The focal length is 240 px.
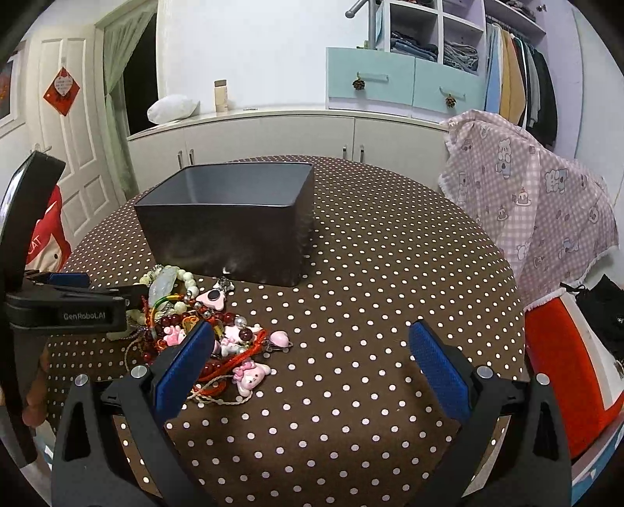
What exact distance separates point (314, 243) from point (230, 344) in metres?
0.127

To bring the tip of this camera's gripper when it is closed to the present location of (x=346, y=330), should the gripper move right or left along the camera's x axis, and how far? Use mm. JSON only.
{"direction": "right", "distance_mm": 22}

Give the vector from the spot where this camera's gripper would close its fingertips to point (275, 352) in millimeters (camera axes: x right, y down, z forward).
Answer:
(-23, 23, 8)

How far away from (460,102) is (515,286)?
1.014 m

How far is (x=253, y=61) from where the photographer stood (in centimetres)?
102.1

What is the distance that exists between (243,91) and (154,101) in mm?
1044

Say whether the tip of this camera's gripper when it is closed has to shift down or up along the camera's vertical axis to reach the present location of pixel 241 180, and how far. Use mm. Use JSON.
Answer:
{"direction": "up", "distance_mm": 95}

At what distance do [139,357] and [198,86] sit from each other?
1.604m

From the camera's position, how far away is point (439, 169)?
2.879 ft

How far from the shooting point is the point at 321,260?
0.207 metres

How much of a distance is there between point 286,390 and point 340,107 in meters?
1.026

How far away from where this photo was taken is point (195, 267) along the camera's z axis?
0.187m

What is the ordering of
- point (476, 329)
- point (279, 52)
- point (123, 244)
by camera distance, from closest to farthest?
point (476, 329)
point (123, 244)
point (279, 52)

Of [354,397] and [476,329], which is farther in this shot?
[476,329]

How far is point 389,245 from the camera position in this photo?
22.4 cm

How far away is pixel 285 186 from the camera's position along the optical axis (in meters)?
0.166

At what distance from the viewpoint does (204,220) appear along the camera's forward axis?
0.155 metres

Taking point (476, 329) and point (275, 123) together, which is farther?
point (275, 123)

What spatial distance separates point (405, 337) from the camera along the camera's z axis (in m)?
0.144

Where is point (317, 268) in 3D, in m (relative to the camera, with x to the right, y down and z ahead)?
(0.005, 0.012, 0.198)

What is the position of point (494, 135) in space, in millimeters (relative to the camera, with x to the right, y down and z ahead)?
(622, -403, 568)

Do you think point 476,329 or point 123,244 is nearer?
point 476,329

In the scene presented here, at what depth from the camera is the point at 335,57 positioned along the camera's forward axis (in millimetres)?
724

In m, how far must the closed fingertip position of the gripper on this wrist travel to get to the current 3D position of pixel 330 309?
0.037

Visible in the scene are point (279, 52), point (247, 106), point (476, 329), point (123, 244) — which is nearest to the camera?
point (476, 329)

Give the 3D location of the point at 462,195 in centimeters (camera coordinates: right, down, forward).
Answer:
(62.5, -24.5, 83.5)

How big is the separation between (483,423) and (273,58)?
152.4 cm
